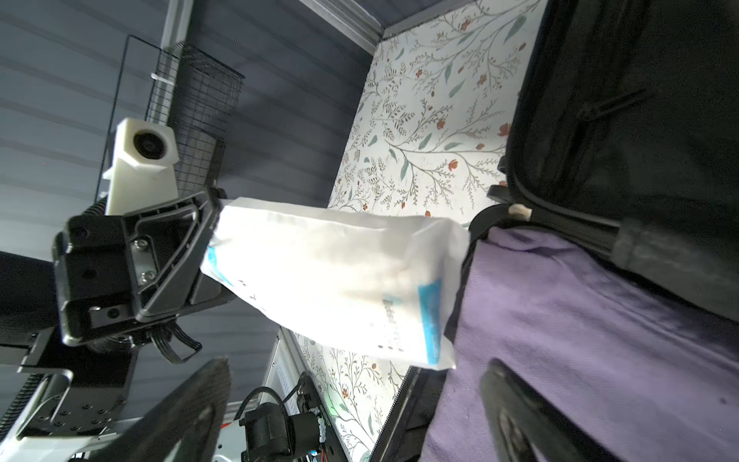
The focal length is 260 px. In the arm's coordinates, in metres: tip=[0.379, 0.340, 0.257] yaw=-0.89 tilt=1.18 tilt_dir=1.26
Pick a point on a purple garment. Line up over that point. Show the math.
Purple garment: at (632, 360)
Spot straight below the gripper: (525, 359)
Offset right in the picture ≈ 0.054 m
Offset up in the picture ≈ 0.001 m
Picture right, in the arm's axes = (cos(yaw), sin(yaw)) = (cos(-0.89), sin(-0.89)) = (0.629, -0.777)
Picture up, in the arm's axes = (-sin(yaw), cos(yaw)) = (0.777, 0.629)
Move = offset right × picture right + offset up × picture up = 0.054 × (0.629, -0.777) + 0.001 × (0.777, 0.629) = (0.035, -0.041) m
New position = tip + move = (0.379, 0.340) + (0.035, -0.041) = (0.414, 0.299) m
Length of the move = √(0.035² + (-0.041)²) = 0.054 m
Lined up already (within 0.02 m)? 0.054 ≥ 0.02, so no
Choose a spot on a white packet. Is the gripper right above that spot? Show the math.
White packet: at (352, 278)
Spot straight below the gripper: (525, 359)
Offset right in the picture ≈ 0.006 m, ignoring height (the point only appears left of the landing spot because of the viewpoint)
Offset up in the picture ≈ 0.031 m
Picture right, in the arm's axes = (cos(yaw), sin(yaw)) = (cos(-0.89), sin(-0.89)) = (0.629, -0.777)
Picture up, in the arm's axes = (-sin(yaw), cos(yaw)) = (0.777, 0.629)
Move = offset right × picture right + offset up × picture up = 0.006 × (0.629, -0.777) + 0.031 × (0.777, 0.629) = (0.028, 0.015) m
New position = tip + move = (0.379, 0.340) + (0.028, 0.015) = (0.407, 0.355) m
Length of the move = √(0.028² + 0.015²) = 0.032 m
Lined up (within 0.02 m)? 0.032 ≥ 0.02, so no
